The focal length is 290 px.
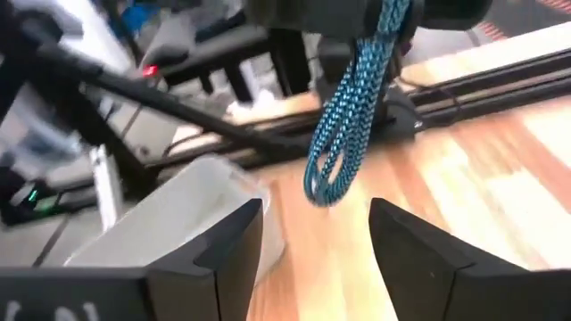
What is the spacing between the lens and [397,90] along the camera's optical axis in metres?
0.418

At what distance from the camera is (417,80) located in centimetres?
47.5

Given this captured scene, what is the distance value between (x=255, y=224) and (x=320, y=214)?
0.838 ft

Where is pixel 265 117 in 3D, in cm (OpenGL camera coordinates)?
(-4.4, 8.1, -52.4)

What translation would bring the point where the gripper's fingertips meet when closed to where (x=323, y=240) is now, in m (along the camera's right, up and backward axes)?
(0.026, -0.067, -0.206)

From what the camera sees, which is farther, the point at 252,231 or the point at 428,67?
the point at 428,67

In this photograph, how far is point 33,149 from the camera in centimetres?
140.7

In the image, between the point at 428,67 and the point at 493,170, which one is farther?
the point at 428,67

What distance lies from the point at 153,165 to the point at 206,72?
31.4 centimetres

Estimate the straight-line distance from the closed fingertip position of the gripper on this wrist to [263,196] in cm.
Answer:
18.5

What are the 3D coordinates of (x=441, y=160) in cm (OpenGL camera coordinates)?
(18.3, 0.2, -34.7)

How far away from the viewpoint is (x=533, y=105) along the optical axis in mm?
367

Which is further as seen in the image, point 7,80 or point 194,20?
point 194,20

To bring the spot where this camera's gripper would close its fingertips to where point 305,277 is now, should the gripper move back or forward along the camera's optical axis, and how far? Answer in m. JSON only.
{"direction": "forward", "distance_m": 0.180}

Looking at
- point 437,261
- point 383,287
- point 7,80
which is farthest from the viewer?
point 7,80

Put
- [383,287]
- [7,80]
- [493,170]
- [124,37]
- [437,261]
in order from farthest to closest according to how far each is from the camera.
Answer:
[124,37] > [7,80] > [493,170] > [383,287] > [437,261]

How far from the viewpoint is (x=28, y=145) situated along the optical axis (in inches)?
55.45

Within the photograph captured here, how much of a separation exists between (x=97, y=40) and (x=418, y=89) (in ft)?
12.331

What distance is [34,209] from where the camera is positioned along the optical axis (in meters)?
0.478

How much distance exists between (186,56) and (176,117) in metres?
0.388

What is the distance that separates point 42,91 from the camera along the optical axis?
32.5 cm

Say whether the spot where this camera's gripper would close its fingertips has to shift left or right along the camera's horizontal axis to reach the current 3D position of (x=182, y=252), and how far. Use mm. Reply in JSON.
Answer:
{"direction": "left", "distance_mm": 35}

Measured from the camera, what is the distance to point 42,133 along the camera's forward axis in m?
1.358

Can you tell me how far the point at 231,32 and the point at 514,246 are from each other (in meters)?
0.724

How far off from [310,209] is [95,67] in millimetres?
298

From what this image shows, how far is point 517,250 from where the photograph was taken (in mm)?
252

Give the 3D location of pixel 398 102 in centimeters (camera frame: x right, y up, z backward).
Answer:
(14.8, 8.0, -39.0)
